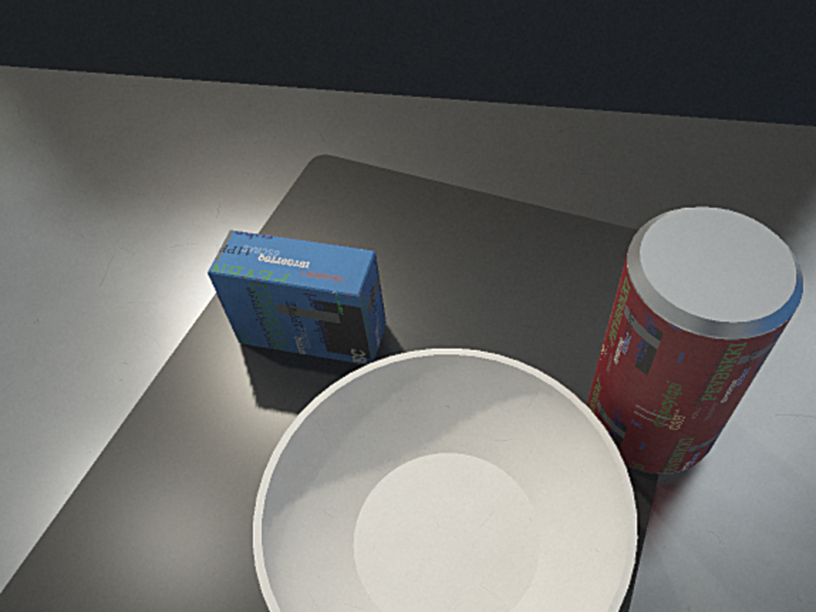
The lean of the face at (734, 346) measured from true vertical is 0 degrees.
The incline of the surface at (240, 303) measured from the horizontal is 90 degrees.
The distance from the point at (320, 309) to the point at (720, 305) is 191 mm.
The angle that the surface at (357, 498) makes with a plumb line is 54 degrees.
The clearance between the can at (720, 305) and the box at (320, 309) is 117 mm.
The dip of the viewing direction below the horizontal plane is 52 degrees.
